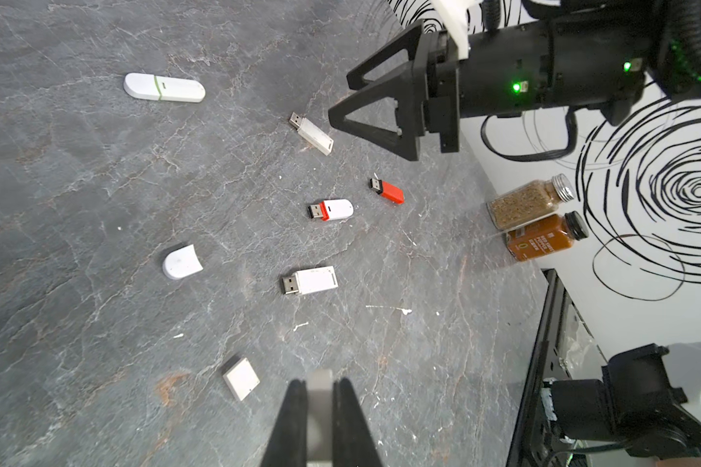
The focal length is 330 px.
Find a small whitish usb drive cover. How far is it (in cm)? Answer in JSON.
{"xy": [147, 86], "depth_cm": 24.1}
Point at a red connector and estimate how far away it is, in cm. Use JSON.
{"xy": [391, 191], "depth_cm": 39.0}
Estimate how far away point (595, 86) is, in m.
0.21
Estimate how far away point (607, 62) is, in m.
0.20
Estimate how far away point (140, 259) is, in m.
0.20
